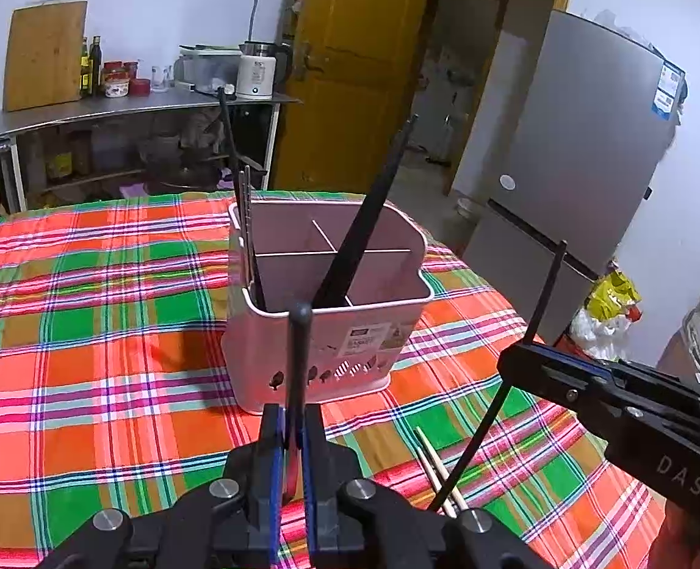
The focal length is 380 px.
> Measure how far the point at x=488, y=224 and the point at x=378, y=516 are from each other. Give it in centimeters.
134.5 cm
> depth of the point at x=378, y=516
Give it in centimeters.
6.7 cm
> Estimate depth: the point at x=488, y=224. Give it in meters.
1.288 m
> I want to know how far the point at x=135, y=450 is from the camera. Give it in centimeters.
22.0 cm
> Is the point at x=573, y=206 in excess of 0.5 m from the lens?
yes
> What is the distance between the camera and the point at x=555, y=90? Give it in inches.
38.0 in
